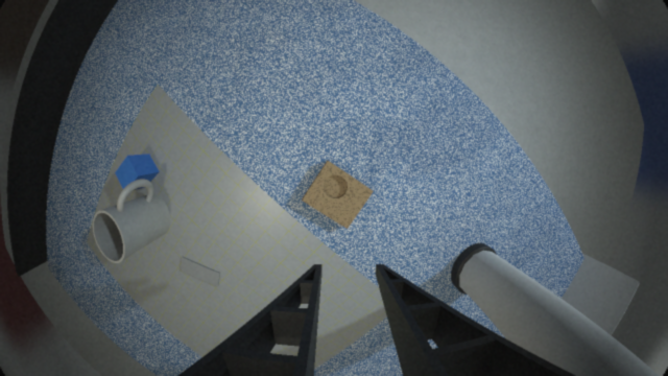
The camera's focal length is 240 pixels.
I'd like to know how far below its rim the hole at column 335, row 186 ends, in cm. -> roughly 0.6 cm
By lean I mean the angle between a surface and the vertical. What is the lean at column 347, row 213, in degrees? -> roughly 90°
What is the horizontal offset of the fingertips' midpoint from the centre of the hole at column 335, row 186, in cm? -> roughly 2.8 cm
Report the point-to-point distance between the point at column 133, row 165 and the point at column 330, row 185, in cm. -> roughly 26.9 cm
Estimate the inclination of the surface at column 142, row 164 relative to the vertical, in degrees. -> roughly 0°
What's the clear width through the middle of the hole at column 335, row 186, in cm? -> roughly 2.9 cm
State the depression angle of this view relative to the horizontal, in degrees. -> roughly 80°
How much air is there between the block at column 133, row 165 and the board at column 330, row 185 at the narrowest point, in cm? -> roughly 22.1 cm
